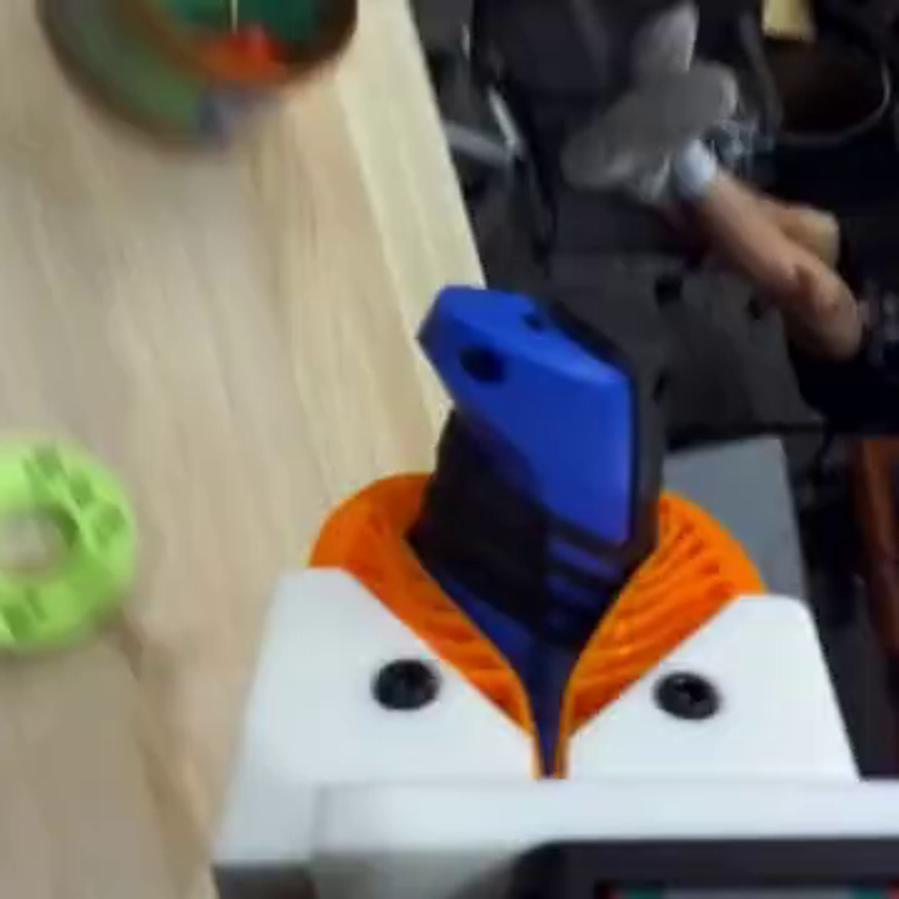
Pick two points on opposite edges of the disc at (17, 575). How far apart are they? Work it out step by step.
Actual size ≈ 9.2 cm
Edge pixels: (17, 440), (17, 653)
Size in pixels = 653 - 440 = 213 px
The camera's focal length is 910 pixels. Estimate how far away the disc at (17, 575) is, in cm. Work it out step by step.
Distance from the camera = focal length * actual size / size in pixels = 910 * 9.2 / 213 = 39.3 cm
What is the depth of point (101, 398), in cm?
43.3
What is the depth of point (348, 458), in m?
0.53
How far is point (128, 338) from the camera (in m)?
0.45
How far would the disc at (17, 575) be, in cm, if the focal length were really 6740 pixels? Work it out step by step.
Distance from the camera = focal length * actual size / size in pixels = 6740 * 9.2 / 213 = 291.1 cm
